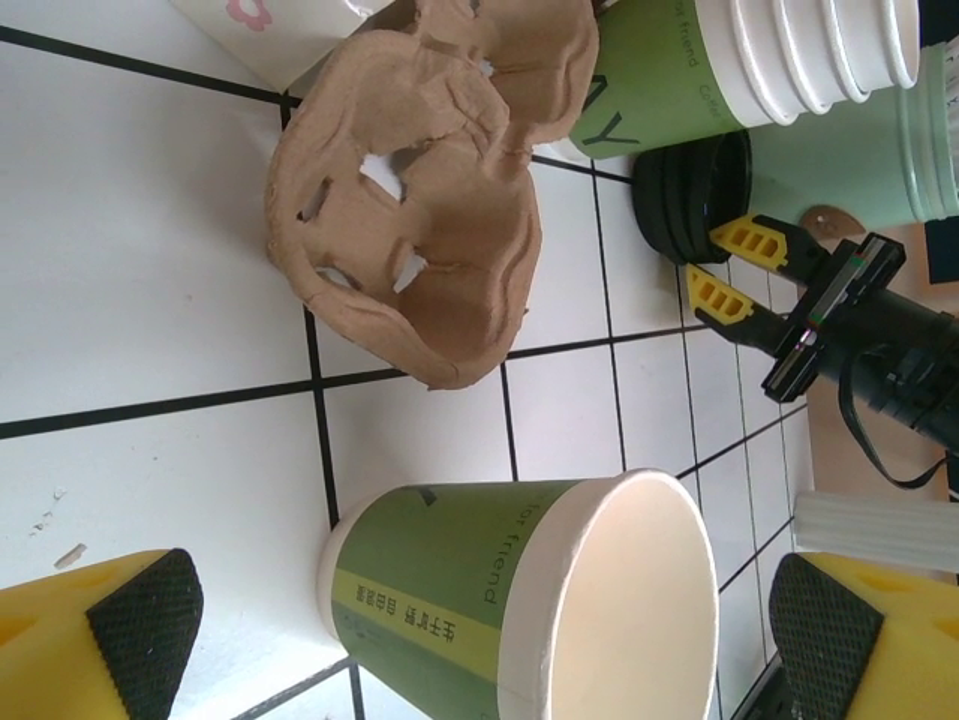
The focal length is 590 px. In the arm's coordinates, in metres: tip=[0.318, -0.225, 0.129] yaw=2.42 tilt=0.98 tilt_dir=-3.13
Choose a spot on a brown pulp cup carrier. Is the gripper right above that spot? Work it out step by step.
Brown pulp cup carrier: at (394, 90)
Going straight down, the gripper lands at: (184, 513)
Gap right in the image ≈ 0.047 m
Gap up in the image ≈ 0.140 m
Image right, in the arm's axes = (cos(yaw), sin(yaw)) = (cos(2.42), sin(2.42)) = (-0.751, 0.661)
Image up, in the arm's axes = (-sin(yaw), cos(yaw)) = (-0.661, -0.751)
Move = gap right × image right + gap up × image up = 0.047 × (-0.751, 0.661) + 0.140 × (-0.661, -0.751) = (-0.128, -0.074) m
New position = tip + move = (0.318, -0.225) + (-0.128, -0.074) = (0.190, -0.299) m
Length of the move = √((-0.128)² + (-0.074)²) = 0.148 m
Lined up (within 0.02 m)? 0.148 ≥ 0.02, so no
